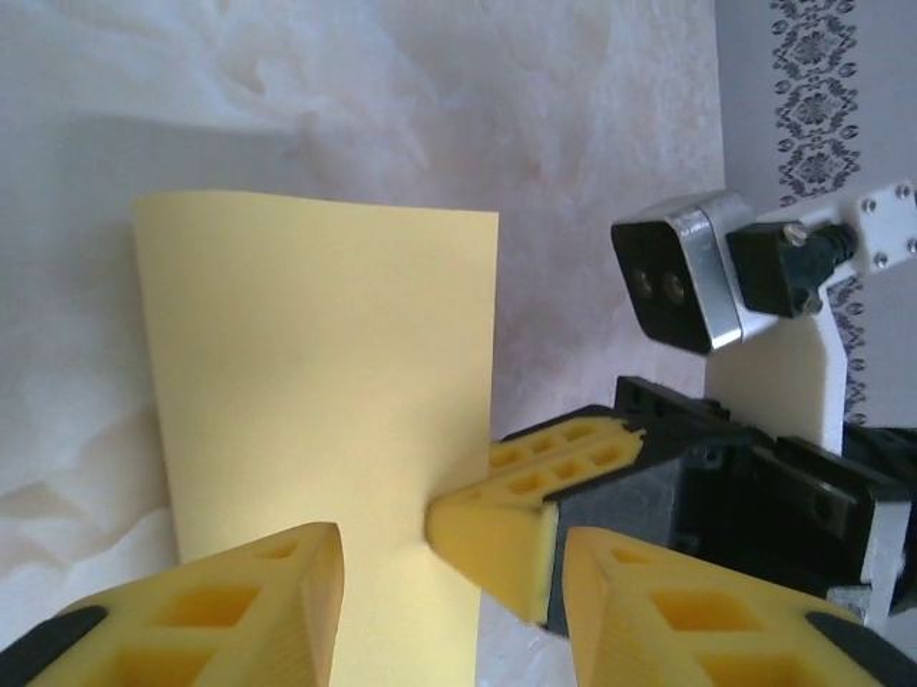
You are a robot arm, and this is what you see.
the paper located at x=315, y=385 offset from fingertips along pointing direction: 4.6 centimeters
the paper located at x=315, y=385 vert. offset from the tool axis, wrist cam: up by 0.6 centimeters
the paper located at x=315, y=385 sideways distance from gripper: left by 3.2 centimeters
